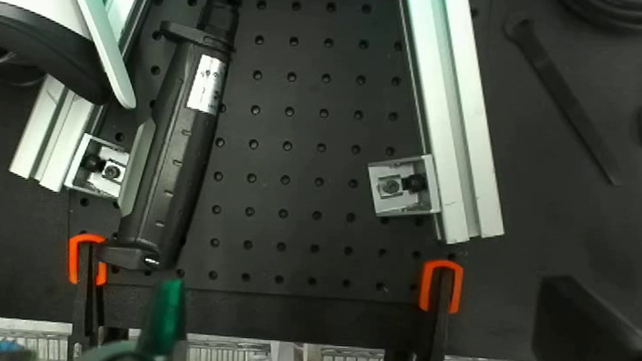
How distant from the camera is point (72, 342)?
457 mm

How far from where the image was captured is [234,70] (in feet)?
1.58

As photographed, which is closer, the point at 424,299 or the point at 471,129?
the point at 471,129

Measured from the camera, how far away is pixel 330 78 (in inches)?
19.18

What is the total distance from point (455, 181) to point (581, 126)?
117 millimetres

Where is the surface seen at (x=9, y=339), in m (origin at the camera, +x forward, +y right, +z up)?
(1.200, -0.616, -0.313)

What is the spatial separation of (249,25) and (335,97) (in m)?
0.08

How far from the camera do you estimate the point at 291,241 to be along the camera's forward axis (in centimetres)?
48.8

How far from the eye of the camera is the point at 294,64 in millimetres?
485

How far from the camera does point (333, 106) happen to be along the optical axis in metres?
0.49

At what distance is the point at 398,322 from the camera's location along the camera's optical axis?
1.641 ft

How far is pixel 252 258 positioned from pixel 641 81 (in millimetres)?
310

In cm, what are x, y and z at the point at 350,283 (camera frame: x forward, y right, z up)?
(49.2, 2.2, -7.9)

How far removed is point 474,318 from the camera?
19.78 inches

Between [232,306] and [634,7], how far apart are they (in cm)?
35.5

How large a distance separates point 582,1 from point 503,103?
0.08 meters

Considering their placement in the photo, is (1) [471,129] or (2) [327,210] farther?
(2) [327,210]

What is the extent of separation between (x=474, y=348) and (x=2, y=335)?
104.1cm

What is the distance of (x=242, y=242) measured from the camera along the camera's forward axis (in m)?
0.49

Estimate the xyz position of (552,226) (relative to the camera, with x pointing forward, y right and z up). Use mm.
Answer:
(503, 171, -36)

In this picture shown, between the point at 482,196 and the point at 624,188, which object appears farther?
the point at 624,188
